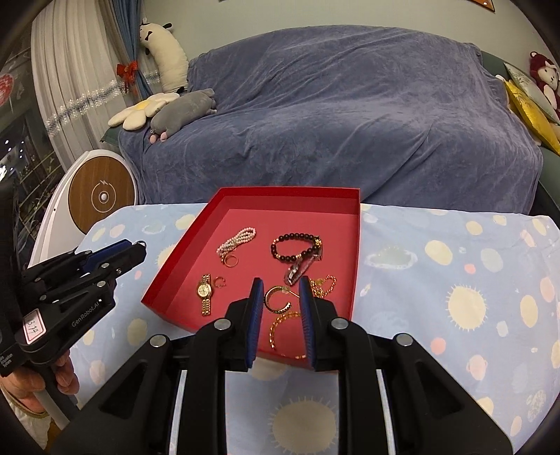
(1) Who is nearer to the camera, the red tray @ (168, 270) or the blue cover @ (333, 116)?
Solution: red tray
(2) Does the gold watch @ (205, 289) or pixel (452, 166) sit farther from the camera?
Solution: pixel (452, 166)
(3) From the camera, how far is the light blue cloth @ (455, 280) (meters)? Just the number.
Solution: 0.206
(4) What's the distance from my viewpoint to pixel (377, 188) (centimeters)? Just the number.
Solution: 71.7
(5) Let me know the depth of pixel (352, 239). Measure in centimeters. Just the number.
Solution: 29.4
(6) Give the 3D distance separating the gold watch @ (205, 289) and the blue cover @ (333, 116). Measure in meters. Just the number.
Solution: 0.737
